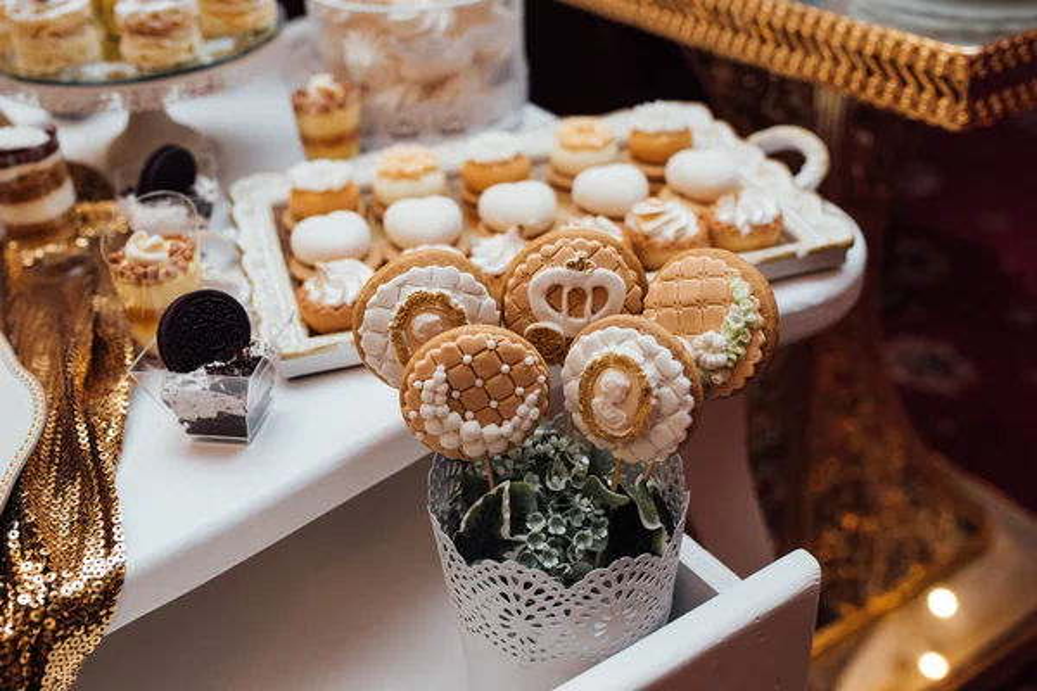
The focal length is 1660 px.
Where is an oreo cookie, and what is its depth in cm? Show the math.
Pixel: (203, 330)
Edge pixels: (159, 348), (248, 313)
Span in the image = √((248 - 159)² + (348 - 313)²) = 96 px
True span ≈ 4.7 cm
Distance = focal length × true span / span in the image = 1660 × 4.7 / 96 = 81.3 cm
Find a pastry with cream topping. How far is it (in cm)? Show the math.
Pixel: (156, 263)
Edge pixels: (137, 342), (170, 204)
Span in the image = √((170 - 137)² + (342 - 204)²) = 142 px
True span ≈ 7.7 cm
Distance = focal length × true span / span in the image = 1660 × 7.7 / 142 = 90.0 cm
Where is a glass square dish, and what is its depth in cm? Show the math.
Pixel: (211, 396)
Edge pixels: (130, 375), (272, 403)
Span in the image = √((272 - 130)² + (403 - 375)²) = 145 px
True span ≈ 7.1 cm
Distance = focal length × true span / span in the image = 1660 × 7.1 / 145 = 81.3 cm
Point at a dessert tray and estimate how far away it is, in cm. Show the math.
Pixel: (754, 166)
Edge pixels: (246, 265), (821, 177)
Span in the image = √((821 - 246)² + (265 - 177)²) = 582 px
True span ≈ 33.8 cm
Distance = focal length × true span / span in the image = 1660 × 33.8 / 582 = 96.4 cm
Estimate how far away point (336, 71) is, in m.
1.151
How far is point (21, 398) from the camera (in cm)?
84.4
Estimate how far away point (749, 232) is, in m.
0.937
